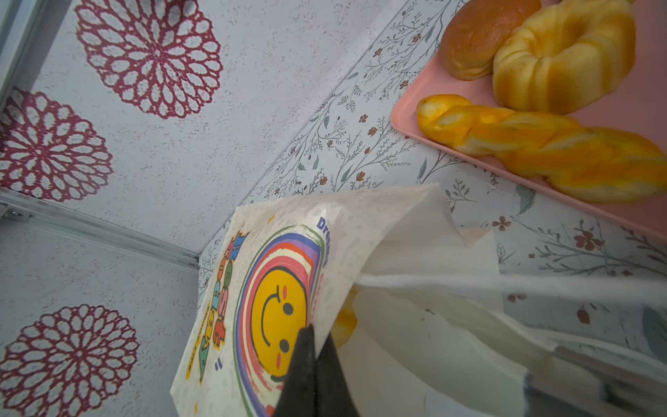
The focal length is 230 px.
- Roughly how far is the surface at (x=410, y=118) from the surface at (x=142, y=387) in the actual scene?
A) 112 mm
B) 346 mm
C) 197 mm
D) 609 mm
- D
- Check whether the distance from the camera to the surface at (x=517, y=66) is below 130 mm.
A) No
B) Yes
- A
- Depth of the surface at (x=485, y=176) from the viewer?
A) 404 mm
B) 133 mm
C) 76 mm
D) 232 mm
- D
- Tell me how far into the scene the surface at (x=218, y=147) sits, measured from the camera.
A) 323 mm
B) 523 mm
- B
